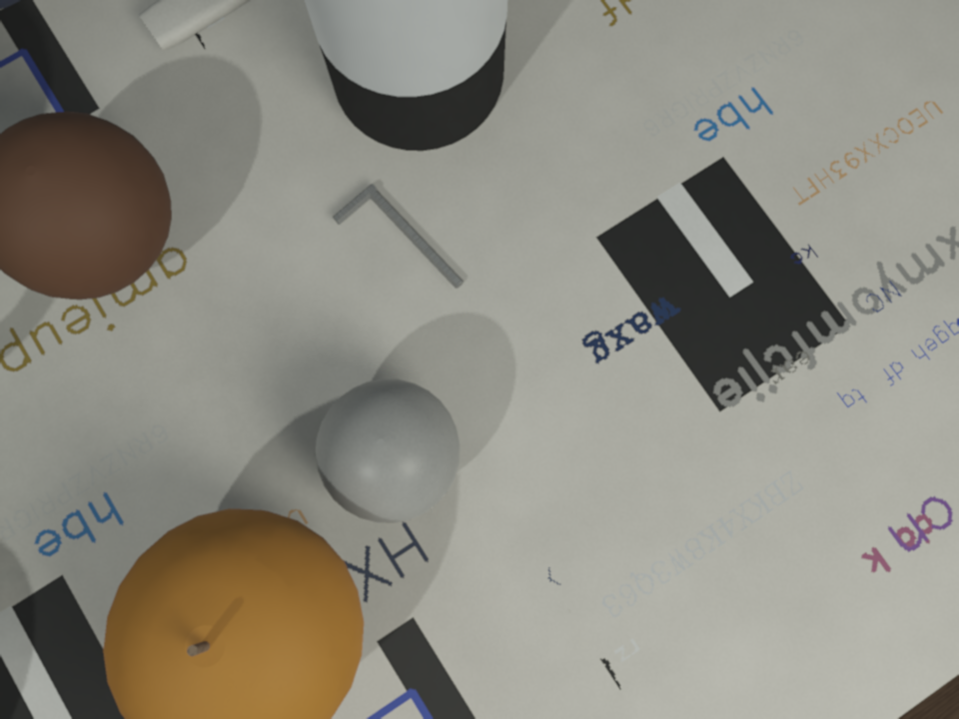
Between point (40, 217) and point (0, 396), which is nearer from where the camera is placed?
point (40, 217)

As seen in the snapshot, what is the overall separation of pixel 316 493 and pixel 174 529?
2.11 inches

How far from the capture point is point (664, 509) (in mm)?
298

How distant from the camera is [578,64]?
0.328m

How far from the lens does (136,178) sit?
0.275 meters

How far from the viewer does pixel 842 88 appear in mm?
326

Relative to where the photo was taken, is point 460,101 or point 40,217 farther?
point 460,101

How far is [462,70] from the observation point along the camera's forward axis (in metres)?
0.277

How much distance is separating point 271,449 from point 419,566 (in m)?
0.060

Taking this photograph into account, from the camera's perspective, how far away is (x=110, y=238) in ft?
0.887

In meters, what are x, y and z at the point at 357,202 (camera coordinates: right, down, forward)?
(-0.041, -0.053, 0.315)

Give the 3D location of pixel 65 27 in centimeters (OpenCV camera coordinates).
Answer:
(-14.6, -11.7, 33.2)

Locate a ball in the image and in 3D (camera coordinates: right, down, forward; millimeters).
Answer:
(388, 450), at (-25, 25, 259)

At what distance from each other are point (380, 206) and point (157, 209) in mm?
72

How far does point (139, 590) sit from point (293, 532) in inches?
1.61

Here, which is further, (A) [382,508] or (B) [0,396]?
(B) [0,396]

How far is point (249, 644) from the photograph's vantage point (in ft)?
0.757

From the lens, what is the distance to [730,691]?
287 mm
